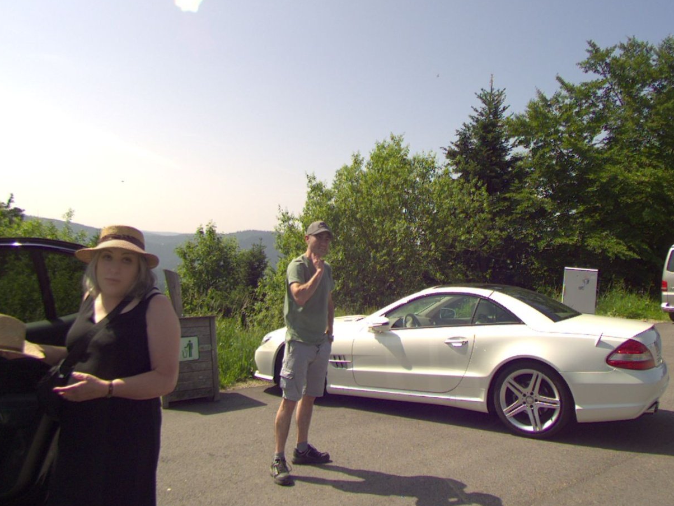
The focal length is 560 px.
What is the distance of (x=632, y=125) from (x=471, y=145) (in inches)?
222

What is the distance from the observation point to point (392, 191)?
1810 centimetres

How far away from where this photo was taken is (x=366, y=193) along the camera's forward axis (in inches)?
759

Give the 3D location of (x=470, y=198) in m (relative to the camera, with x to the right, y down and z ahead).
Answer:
(4.35, -1.69, 18.13)

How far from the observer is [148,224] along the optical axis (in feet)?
6.85

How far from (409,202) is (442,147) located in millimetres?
5301

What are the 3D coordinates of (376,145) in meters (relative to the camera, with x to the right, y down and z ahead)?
(1.47, -3.80, 20.64)

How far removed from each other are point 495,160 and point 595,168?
4001 mm

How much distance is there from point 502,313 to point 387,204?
14.1 meters

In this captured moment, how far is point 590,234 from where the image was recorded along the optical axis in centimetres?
1801

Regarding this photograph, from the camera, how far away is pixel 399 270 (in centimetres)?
1929

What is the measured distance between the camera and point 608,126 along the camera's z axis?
18.6m

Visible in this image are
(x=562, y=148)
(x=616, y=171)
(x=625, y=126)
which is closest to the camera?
(x=616, y=171)

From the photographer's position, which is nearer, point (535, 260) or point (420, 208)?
point (420, 208)

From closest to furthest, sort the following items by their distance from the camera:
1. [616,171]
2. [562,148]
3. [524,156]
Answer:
[616,171]
[562,148]
[524,156]

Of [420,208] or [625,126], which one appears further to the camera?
[625,126]

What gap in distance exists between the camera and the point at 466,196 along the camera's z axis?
18.3 m

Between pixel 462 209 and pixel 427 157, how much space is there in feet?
8.28

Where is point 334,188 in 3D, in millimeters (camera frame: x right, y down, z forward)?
(-75, -2399, 21615)

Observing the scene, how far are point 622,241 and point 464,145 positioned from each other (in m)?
6.41

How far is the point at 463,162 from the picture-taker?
69.6 ft

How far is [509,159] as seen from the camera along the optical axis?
21.5 m

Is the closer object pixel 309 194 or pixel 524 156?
pixel 309 194
